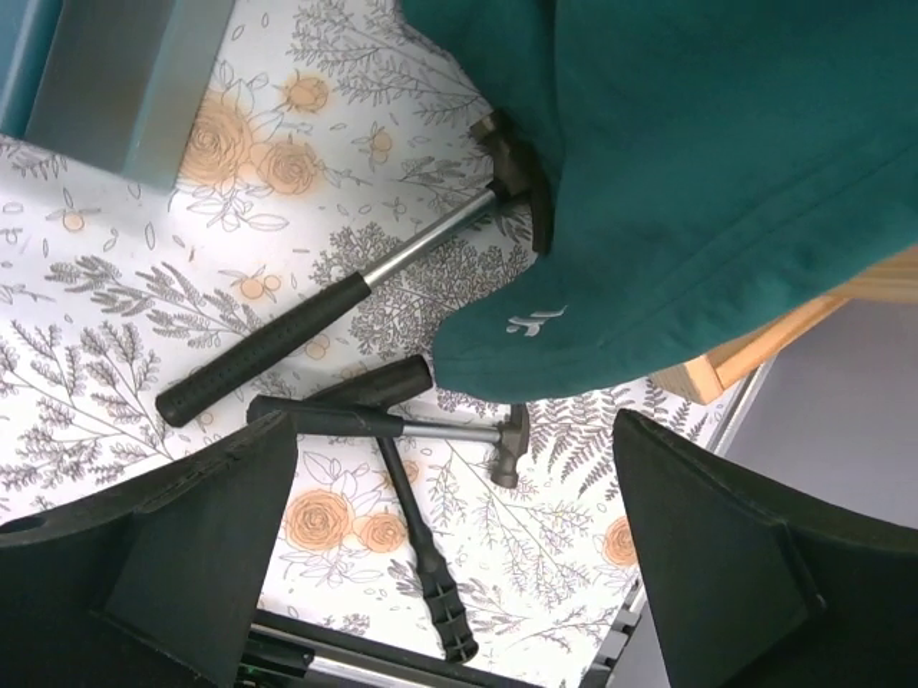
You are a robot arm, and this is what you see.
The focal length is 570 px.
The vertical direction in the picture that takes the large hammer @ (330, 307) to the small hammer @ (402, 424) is down.
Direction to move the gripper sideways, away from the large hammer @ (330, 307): right.
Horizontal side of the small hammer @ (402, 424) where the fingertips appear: right
